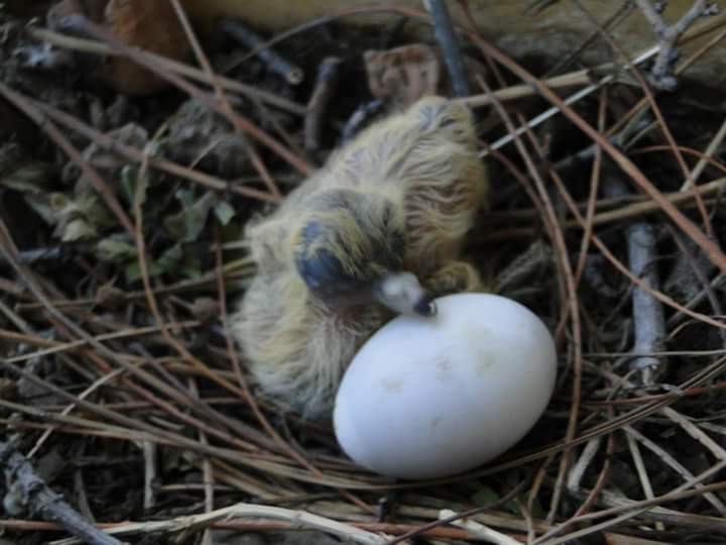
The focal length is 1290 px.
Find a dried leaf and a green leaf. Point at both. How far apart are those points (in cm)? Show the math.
Dried leaf: pixel (402, 74), depth ≈ 20.1 cm
Green leaf: pixel (191, 217), depth ≈ 20.3 cm
Difference in the image plane ≈ 4.0 cm
Depth difference = 20.3 − 20.1 = 0.2 cm
Total distance = √(difference in the image plane² + depth difference²) = √(4.0² + 0.2²) = 4.0 cm
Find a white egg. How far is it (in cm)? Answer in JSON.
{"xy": [446, 389], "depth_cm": 15.9}
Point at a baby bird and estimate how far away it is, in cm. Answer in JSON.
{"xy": [360, 248], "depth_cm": 17.0}
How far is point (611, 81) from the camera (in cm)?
18.7
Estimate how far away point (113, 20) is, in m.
0.208
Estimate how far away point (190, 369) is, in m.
0.190
